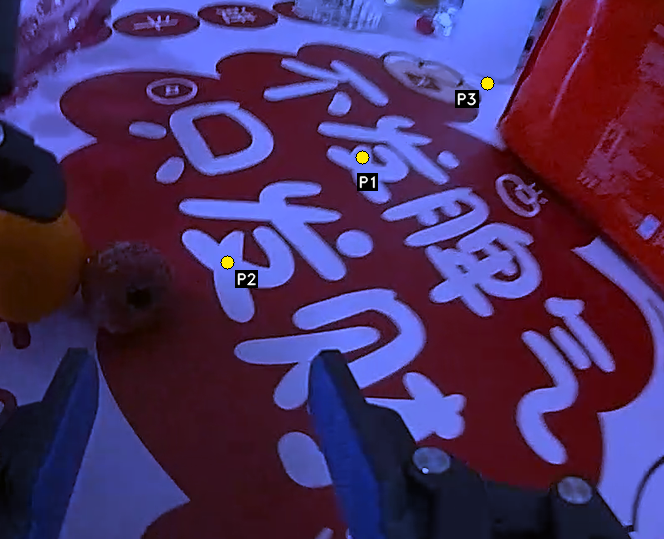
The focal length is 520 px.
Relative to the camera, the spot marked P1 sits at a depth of eleven inches.
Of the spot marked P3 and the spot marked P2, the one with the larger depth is the spot marked P3.
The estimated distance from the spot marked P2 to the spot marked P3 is twelve inches.
